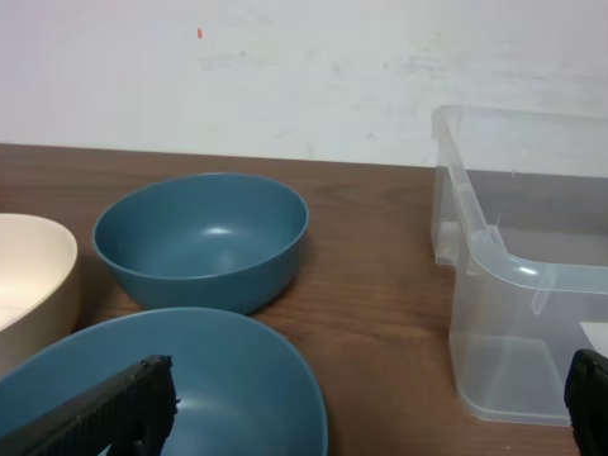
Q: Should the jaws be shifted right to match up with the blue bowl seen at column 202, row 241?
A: no
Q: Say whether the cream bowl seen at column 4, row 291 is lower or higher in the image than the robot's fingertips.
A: higher
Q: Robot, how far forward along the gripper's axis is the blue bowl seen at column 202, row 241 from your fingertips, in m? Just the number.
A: 0.286
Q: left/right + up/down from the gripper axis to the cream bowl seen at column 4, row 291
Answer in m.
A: 0.291 to the left, 0.120 down
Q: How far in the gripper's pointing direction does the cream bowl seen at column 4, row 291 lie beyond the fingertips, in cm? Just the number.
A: 20.3
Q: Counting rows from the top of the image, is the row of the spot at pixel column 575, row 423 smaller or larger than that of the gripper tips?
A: larger
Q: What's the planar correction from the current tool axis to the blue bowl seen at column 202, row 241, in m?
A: 0.158 to the left, 0.117 down
